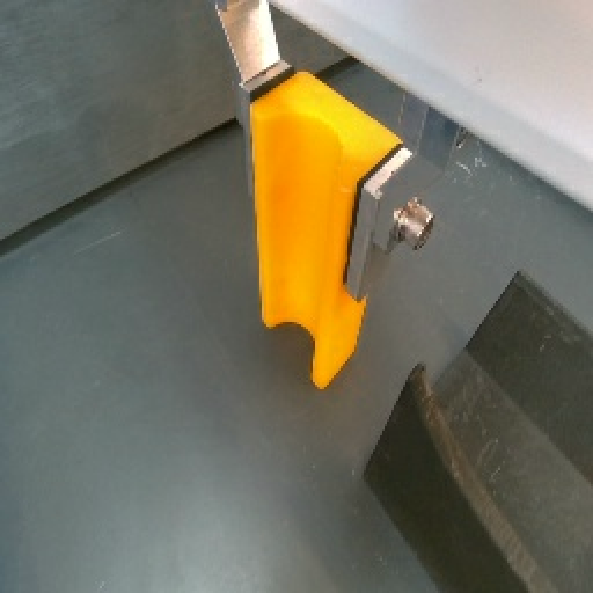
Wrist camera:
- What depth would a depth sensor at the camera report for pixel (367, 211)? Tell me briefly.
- About 10.4cm.
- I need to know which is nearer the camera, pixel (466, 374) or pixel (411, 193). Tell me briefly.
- Pixel (411, 193) sits closer.
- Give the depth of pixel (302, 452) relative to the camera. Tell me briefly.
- Roughly 17.4cm.
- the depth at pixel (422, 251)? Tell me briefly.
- Close to 23.4cm.
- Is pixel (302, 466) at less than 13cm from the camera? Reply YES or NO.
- NO
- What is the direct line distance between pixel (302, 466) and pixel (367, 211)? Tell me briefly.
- My estimate is 10.4cm.
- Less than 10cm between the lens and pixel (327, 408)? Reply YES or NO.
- NO
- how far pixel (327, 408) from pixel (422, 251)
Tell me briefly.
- 10.6cm or so.
